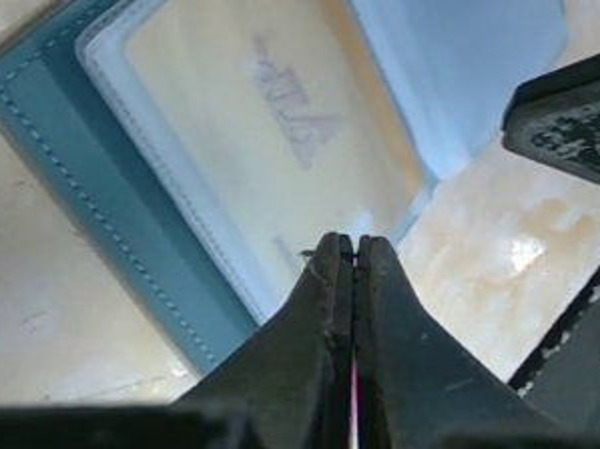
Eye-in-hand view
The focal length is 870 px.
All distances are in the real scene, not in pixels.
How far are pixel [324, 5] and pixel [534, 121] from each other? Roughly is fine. Best guess: 53 mm.
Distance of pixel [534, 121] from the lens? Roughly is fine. It's 185 mm away.
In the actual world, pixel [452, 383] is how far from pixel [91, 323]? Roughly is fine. Approximately 101 mm.
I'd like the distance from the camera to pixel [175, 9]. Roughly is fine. 164 mm, roughly.
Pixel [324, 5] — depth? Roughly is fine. The depth is 191 mm.
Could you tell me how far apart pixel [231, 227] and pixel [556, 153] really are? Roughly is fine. Roughly 74 mm.
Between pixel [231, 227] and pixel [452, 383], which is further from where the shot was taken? It would be pixel [231, 227].
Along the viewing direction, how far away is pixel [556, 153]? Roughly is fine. Looks like 190 mm.
